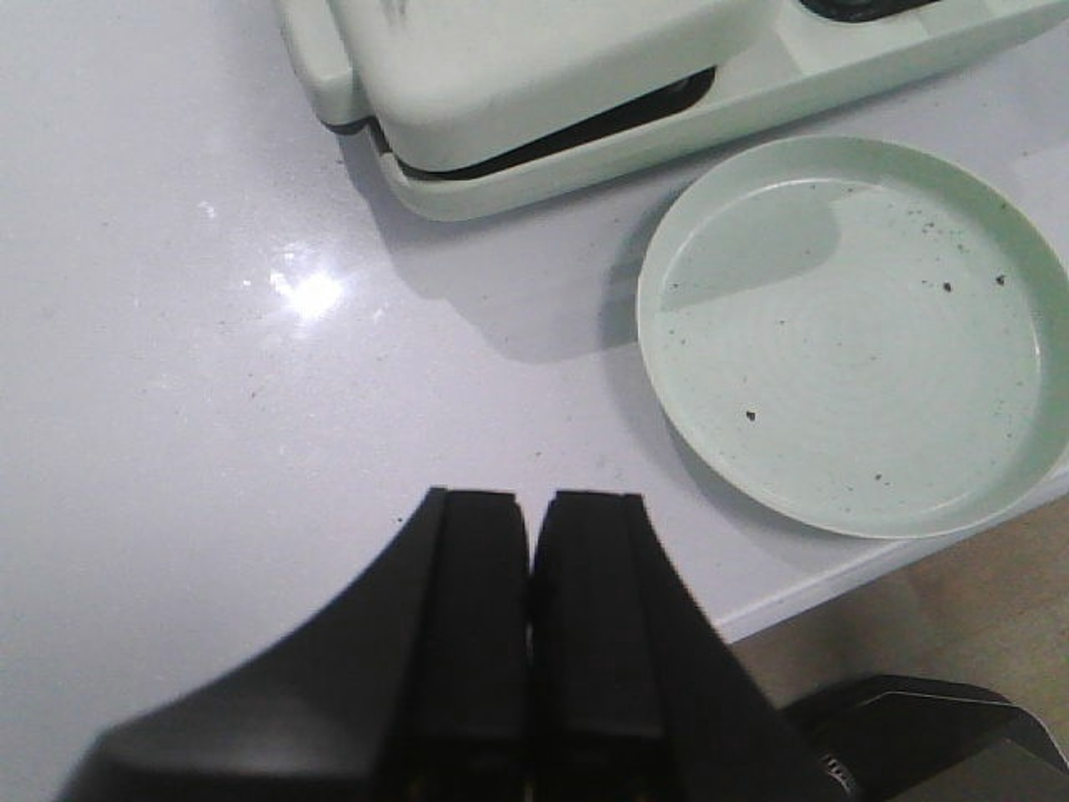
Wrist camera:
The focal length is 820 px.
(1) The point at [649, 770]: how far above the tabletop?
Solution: Roughly 10.1 inches.
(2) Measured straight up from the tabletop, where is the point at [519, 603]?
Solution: Roughly 9.6 inches.
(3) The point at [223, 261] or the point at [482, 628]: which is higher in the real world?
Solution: The point at [482, 628].
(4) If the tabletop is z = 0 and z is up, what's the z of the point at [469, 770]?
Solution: Roughly 10.1 inches.
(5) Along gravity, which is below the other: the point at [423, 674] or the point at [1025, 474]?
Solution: The point at [1025, 474].
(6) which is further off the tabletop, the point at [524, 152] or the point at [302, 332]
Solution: The point at [524, 152].
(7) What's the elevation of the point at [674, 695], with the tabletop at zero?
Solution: Roughly 10.0 inches.
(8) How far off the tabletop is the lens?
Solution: Roughly 13.2 inches.
